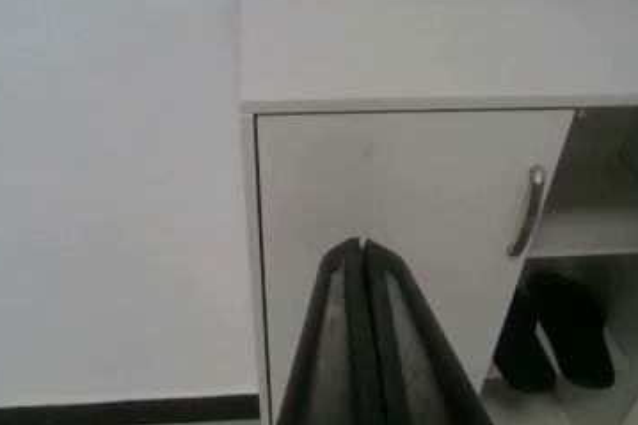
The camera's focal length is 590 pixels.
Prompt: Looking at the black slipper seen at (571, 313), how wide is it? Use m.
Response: I'd estimate 0.094 meters.

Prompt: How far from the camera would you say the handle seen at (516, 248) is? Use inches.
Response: The depth is 21.3 inches.

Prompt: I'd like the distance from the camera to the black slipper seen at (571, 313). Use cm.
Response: 87.3 centimeters or so.

